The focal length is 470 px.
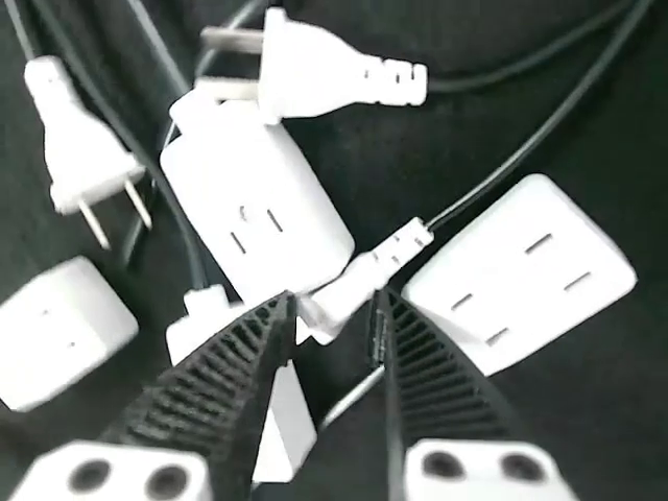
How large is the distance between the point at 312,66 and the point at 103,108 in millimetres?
69

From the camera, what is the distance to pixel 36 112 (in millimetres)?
150

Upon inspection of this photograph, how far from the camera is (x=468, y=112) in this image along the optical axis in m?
0.119

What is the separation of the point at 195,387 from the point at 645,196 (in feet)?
0.377

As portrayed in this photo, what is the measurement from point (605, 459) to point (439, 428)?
0.086 m

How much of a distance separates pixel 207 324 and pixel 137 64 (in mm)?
79

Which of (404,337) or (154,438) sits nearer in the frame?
(154,438)

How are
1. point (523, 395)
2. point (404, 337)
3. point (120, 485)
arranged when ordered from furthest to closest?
point (523, 395) → point (404, 337) → point (120, 485)

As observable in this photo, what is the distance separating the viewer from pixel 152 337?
0.543 ft

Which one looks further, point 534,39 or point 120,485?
point 534,39

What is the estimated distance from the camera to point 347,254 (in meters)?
0.127

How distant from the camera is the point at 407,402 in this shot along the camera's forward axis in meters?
0.092

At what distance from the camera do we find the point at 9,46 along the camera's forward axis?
14.5 centimetres

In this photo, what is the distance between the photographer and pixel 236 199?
123 mm

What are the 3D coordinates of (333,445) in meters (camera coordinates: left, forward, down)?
(0.004, 0.155, 0.064)

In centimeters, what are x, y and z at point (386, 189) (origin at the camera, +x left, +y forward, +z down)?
(-1.2, 12.8, -1.7)

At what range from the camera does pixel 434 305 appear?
0.122 m

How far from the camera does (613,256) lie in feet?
0.358

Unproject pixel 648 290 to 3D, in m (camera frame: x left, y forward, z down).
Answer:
(-0.079, 0.123, 0.010)

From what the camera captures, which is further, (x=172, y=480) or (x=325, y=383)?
(x=325, y=383)

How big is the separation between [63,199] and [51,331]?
44 mm

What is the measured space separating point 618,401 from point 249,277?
109mm

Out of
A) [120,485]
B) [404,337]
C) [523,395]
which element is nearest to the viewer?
[120,485]
